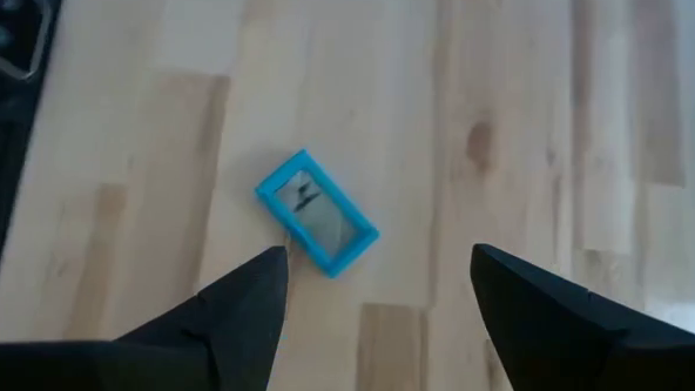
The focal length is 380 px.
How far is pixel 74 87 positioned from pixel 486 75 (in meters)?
0.243

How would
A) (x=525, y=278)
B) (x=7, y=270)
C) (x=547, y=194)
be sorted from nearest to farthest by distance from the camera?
(x=525, y=278) → (x=7, y=270) → (x=547, y=194)

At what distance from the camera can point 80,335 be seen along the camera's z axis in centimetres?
19.0

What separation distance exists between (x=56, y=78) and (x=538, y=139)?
0.285m

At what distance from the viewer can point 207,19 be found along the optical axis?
0.222 metres

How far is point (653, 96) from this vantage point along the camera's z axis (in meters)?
0.264

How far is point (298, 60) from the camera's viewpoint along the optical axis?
8.96 inches

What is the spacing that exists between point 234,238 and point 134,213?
0.176 ft

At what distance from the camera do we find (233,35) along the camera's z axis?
22.3 centimetres

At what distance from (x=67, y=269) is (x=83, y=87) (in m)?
0.097

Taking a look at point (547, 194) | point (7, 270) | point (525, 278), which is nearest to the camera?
point (525, 278)

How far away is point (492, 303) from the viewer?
9.4cm

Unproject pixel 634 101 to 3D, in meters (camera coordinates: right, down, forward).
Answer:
(0.201, -0.066, 0.261)

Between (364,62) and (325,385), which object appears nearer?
(325,385)

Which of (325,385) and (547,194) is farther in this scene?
(547,194)

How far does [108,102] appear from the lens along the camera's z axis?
0.207 meters

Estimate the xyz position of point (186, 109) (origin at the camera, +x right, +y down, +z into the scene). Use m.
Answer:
(-0.090, -0.048, 0.213)

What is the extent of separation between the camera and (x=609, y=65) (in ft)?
0.860

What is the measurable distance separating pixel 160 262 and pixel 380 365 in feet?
0.431

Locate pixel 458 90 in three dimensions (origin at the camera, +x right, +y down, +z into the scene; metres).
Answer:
(0.071, -0.067, 0.241)

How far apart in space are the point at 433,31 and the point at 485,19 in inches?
1.53

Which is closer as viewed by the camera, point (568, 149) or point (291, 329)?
point (291, 329)

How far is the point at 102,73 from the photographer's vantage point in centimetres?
20.9
